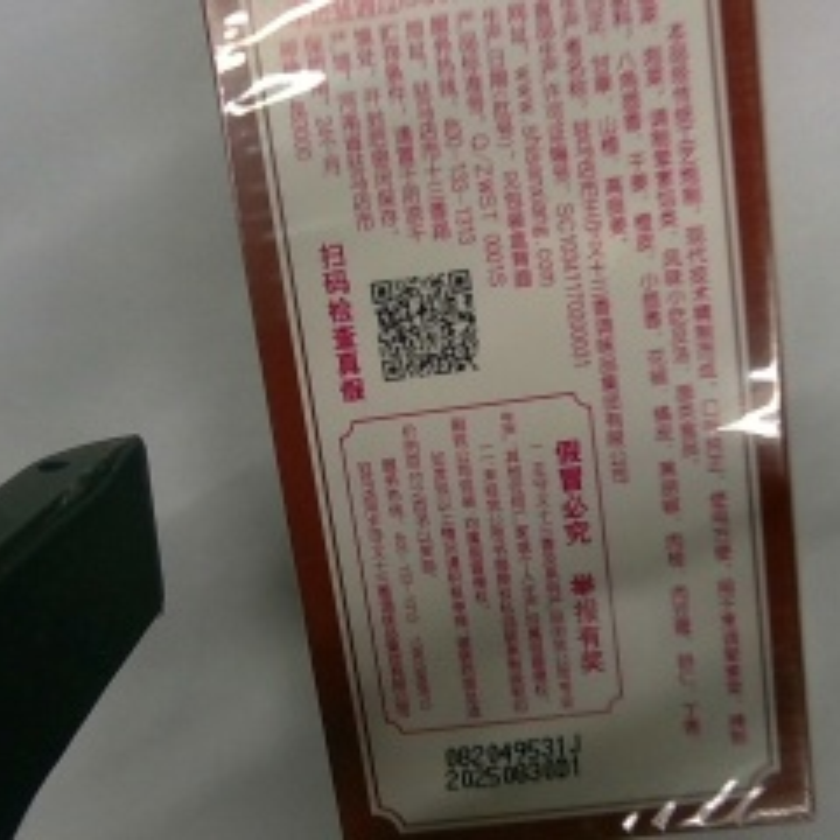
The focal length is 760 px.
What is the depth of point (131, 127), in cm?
10.8
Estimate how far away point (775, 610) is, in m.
0.088
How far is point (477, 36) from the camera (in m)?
0.082
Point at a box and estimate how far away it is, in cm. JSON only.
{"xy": [495, 351], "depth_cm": 8.6}
